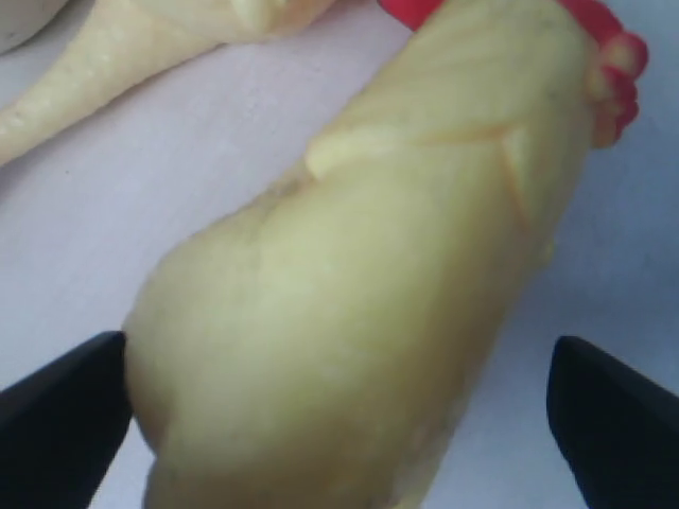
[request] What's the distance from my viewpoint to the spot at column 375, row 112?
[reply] 8.5 cm
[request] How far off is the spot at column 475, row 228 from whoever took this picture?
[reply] 8.3 cm
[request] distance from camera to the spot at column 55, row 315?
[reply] 16.7 cm
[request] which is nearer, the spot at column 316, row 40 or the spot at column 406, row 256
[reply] The spot at column 406, row 256
